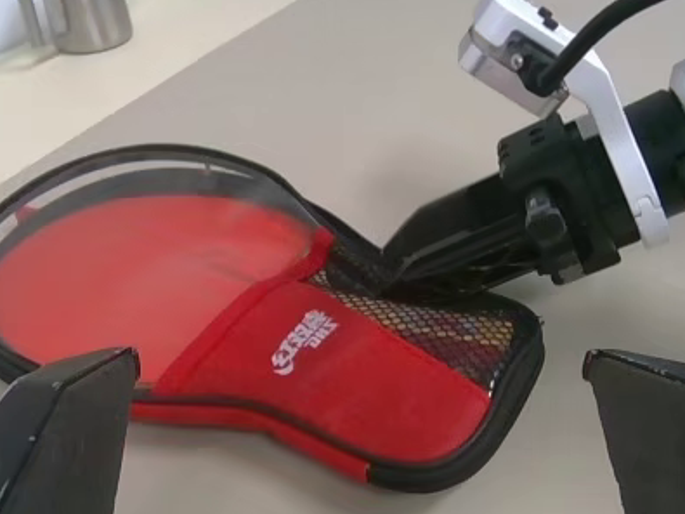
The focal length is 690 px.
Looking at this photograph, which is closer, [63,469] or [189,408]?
[63,469]

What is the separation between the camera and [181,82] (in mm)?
606

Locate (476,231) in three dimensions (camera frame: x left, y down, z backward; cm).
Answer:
(-5.4, -1.0, -28.8)

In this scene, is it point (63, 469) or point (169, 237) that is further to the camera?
point (169, 237)

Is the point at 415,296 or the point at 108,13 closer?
the point at 415,296

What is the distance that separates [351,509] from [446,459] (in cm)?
4.0

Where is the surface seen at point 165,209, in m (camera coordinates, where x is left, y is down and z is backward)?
(0.099, -0.027, -0.383)

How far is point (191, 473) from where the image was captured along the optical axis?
26.8 cm

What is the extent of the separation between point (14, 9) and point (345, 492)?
2.178 ft

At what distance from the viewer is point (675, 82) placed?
0.26 metres

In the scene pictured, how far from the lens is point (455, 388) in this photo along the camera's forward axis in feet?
0.86

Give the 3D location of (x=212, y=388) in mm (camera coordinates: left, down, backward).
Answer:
(52, 52, -272)

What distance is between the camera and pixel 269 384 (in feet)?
0.89

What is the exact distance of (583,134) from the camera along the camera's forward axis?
10.38 inches

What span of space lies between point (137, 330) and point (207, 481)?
8.5 cm

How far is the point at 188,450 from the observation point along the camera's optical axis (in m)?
0.28

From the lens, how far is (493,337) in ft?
0.94

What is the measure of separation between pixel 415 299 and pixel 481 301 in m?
0.03

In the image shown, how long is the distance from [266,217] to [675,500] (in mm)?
306

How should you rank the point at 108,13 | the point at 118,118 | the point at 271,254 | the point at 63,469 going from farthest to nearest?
the point at 108,13 > the point at 118,118 > the point at 271,254 > the point at 63,469

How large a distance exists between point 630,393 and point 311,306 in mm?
210

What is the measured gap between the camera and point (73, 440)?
0.243 ft

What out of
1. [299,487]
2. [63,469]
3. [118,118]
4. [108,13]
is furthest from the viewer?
[108,13]
